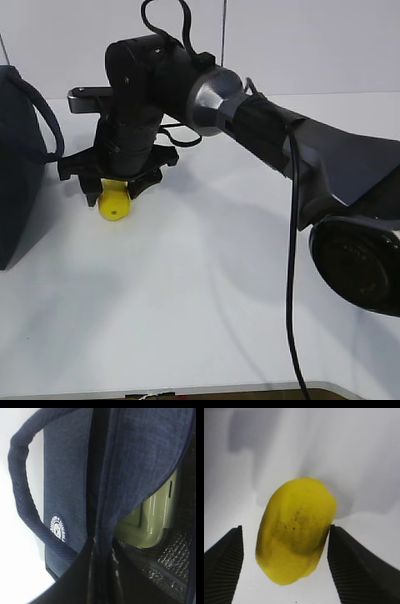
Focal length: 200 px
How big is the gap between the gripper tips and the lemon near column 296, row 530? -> 0.4 inches.
